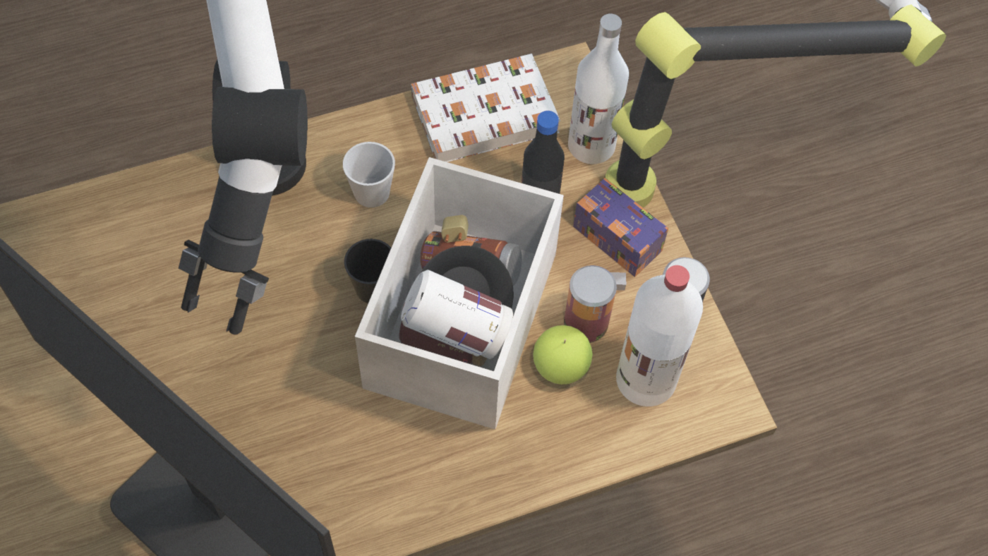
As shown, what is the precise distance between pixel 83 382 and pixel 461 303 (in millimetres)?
499

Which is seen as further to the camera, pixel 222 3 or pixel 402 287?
pixel 402 287

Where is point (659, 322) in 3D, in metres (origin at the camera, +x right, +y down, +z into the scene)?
(0.211, 0.057, 1.708)

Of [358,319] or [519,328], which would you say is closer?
[519,328]

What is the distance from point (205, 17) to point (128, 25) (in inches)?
7.22

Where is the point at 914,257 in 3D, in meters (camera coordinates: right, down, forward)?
(0.930, -0.045, 2.963)

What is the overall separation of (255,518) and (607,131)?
33.31 inches

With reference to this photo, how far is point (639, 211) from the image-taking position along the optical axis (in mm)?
1993

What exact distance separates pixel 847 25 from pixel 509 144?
0.555m

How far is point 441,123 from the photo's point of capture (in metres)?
2.104

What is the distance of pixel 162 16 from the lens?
3.233 metres

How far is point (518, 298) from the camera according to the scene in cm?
199.3

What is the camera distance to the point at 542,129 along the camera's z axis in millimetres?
1872

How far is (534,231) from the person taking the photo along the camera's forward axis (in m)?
1.976

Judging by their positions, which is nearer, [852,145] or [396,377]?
[396,377]

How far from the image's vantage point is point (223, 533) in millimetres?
1804

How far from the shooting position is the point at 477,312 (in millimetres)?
1763
